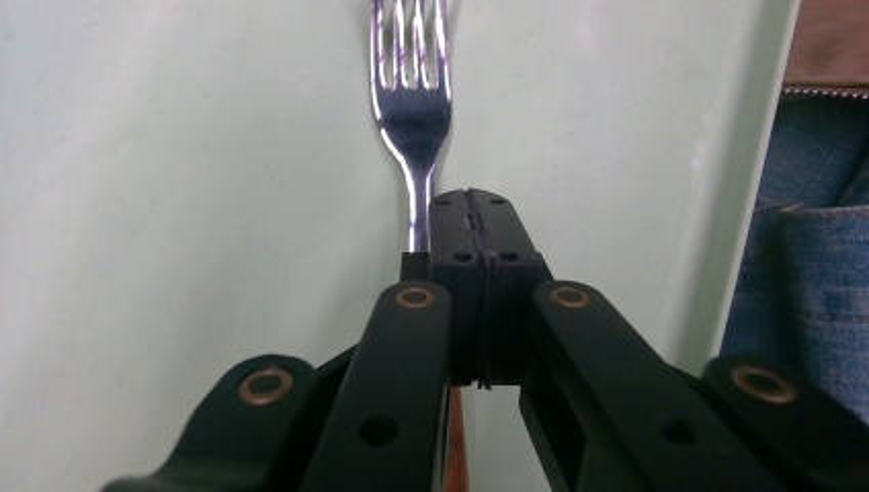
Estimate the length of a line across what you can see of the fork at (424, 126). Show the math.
Physical size ≈ 2.1 cm
Opposite edges: (380, 126), (449, 126)
Size in the image = 449 − 380 = 69 px
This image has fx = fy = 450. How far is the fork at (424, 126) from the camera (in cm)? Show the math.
Distance = focal length × physical size ÷ size in the image = 450 × 2.1 ÷ 69 = 13.7 cm
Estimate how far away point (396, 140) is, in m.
0.13
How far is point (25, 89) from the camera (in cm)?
12.0
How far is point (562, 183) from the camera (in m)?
0.14
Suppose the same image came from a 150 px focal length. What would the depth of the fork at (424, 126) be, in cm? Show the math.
Distance = focal length × physical size ÷ size in the image = 150 × 2.1 ÷ 69 = 4.6 cm
